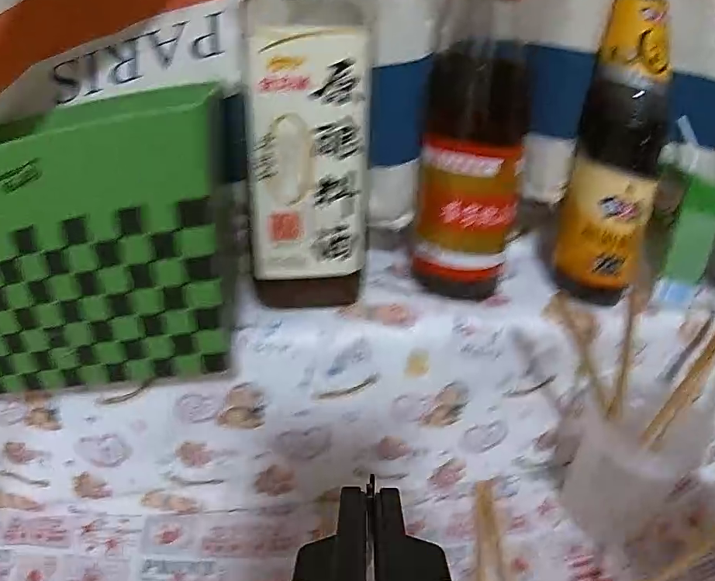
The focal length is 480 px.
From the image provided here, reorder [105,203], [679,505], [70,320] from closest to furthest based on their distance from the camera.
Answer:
[105,203], [70,320], [679,505]

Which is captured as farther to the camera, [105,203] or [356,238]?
[356,238]

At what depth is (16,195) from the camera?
16.3cm

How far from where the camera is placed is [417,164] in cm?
28.6

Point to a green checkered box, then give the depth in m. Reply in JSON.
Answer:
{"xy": [69, 278], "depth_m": 0.187}

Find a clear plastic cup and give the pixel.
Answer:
[617, 472]

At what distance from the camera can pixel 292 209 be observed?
25.2 centimetres

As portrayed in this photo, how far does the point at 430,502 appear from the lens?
32.7 cm

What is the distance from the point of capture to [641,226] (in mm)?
280

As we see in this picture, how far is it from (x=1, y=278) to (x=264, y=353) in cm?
14.7

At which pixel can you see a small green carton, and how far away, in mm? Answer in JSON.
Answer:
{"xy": [693, 225], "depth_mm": 285}

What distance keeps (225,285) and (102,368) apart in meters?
0.08

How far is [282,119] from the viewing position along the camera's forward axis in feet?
0.75

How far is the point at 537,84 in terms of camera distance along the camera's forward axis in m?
0.28

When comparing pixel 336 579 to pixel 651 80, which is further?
pixel 651 80

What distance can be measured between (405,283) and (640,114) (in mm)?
193

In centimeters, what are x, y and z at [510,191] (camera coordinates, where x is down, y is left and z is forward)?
(-6.1, -9.0, 27.0)

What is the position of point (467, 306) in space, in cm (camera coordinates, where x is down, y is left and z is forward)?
(0.9, -6.9, 29.4)

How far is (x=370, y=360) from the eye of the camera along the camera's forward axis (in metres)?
0.27

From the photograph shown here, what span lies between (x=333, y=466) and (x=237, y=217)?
17.6 cm
